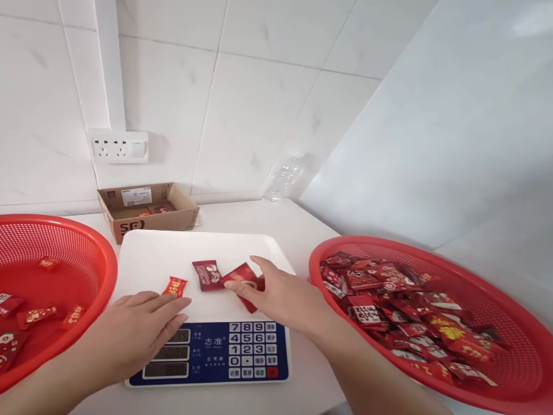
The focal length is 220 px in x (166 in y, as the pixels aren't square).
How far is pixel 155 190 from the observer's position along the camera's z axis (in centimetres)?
55.7

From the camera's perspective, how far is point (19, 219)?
0.855 ft

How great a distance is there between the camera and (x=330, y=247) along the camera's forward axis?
0.49 m

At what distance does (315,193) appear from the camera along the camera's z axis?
93.8 centimetres

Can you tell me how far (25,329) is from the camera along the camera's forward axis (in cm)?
20.3

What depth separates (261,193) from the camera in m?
0.82

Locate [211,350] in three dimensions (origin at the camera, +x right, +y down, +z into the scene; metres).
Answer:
(-0.080, 0.263, 0.278)

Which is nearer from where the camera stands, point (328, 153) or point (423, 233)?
point (423, 233)

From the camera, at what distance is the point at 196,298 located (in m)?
0.30

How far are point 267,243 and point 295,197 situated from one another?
1.671ft

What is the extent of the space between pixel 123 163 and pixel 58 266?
332 mm

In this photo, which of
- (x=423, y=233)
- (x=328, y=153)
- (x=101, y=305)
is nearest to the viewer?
(x=101, y=305)

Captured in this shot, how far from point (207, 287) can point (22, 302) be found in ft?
1.01

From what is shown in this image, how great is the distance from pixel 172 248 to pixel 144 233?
7.2 cm

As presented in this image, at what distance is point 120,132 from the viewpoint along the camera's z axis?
404 millimetres

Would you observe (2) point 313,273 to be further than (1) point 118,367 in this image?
Yes

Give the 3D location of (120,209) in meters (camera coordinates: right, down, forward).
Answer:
(-0.417, -0.001, 0.527)

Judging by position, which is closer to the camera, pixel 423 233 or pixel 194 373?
pixel 194 373

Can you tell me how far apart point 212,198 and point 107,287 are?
0.53 metres

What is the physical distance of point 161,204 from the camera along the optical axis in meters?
0.59

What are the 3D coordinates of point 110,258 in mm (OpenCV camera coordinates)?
(-243, 101, 276)

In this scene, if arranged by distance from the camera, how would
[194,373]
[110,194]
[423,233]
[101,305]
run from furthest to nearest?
[423,233] > [110,194] > [194,373] > [101,305]

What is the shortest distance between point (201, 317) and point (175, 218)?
29.4cm
